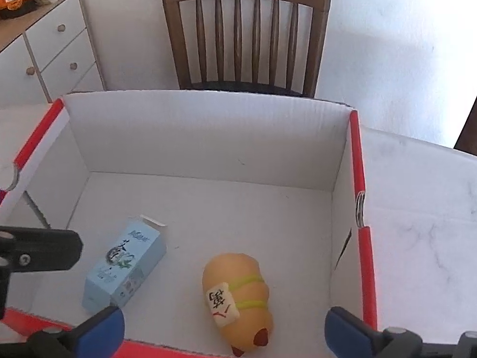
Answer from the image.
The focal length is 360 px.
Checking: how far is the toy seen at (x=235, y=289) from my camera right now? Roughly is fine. It's about 26 cm away.
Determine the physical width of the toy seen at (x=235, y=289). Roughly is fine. 5 cm or so.
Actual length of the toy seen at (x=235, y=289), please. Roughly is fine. It comes to about 8 cm.
